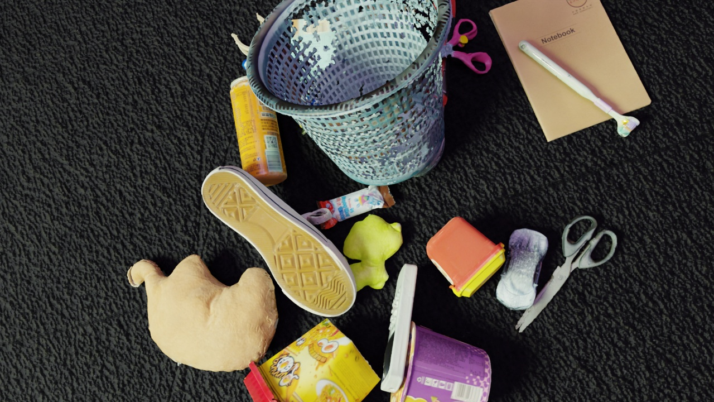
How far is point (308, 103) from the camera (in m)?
0.728
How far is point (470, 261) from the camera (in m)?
0.595
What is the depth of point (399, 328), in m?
0.606
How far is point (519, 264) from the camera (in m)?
0.634
